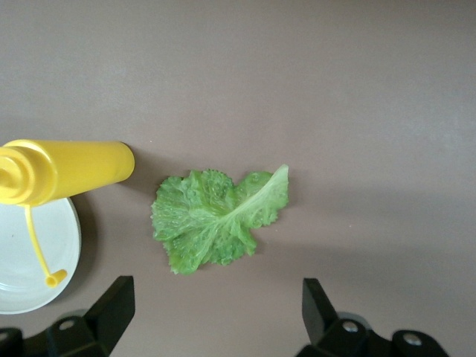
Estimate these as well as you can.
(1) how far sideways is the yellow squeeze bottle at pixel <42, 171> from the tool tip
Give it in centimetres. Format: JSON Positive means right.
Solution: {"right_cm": -12.4}
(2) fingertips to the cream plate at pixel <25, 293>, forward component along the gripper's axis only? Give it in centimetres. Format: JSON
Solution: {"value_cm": 17.9}
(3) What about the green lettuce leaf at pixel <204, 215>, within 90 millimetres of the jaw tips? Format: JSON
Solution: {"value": false}
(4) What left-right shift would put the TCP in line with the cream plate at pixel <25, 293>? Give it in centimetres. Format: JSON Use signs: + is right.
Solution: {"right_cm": -25.2}
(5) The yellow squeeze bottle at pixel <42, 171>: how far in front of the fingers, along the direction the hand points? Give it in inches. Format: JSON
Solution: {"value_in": 1.5}
